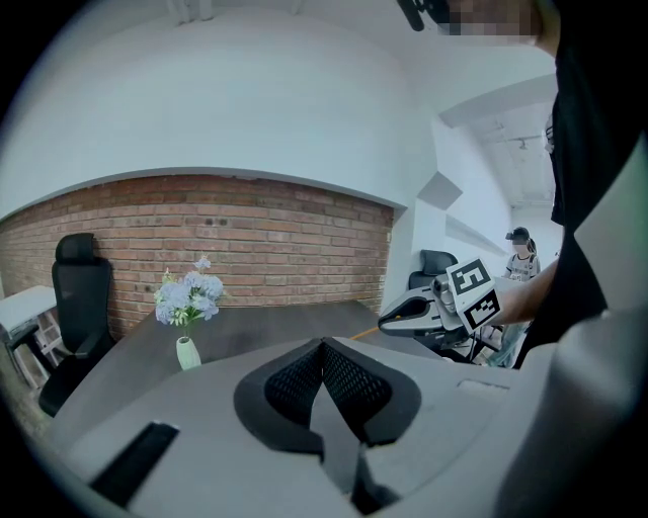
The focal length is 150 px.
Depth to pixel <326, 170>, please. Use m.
0.683 metres
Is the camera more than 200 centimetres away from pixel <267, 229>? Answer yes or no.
No
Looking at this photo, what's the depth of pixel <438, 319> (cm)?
19.0 centimetres
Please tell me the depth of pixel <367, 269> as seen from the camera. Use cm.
103.0 centimetres
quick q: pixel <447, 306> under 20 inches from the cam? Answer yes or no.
Yes
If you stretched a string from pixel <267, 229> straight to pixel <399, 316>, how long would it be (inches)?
28.0 inches
